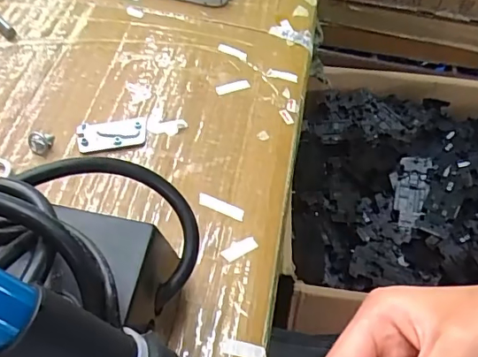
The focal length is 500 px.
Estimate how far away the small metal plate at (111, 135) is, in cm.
25.8
